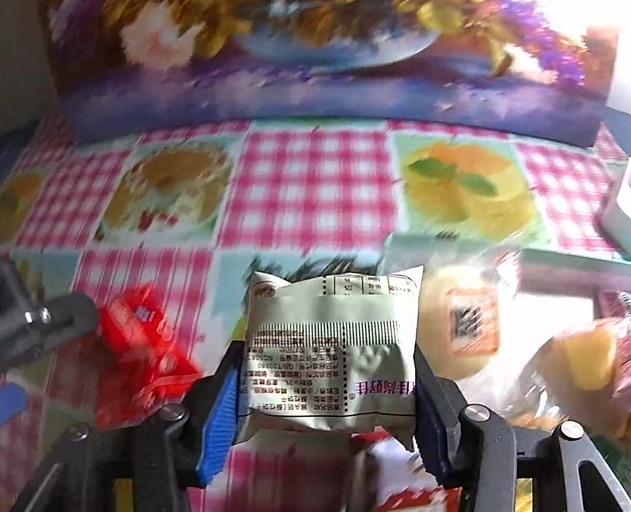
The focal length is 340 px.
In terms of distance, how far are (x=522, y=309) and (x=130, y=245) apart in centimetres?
28.0

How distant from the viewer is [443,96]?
261 mm

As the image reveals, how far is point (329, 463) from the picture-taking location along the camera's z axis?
15.1 centimetres

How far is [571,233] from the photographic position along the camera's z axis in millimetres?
210

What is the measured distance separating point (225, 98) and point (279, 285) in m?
0.241

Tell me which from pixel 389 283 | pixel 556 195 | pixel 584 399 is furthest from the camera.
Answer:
pixel 556 195

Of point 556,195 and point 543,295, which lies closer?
point 543,295

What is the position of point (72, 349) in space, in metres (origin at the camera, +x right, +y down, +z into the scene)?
(-0.177, 0.067, 0.190)

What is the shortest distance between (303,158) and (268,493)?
0.237 metres

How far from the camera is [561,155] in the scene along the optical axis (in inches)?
10.14

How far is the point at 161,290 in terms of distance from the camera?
0.210 m

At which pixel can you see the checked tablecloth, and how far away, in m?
[314,180], 0.250 m

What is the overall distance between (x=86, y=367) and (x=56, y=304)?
0.117 metres

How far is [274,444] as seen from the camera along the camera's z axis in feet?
0.518

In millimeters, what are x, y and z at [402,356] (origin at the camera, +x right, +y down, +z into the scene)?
(26, 30, 94)

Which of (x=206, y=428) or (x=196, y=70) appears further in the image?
(x=196, y=70)

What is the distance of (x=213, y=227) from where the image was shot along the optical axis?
0.764ft

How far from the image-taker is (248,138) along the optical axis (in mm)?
283
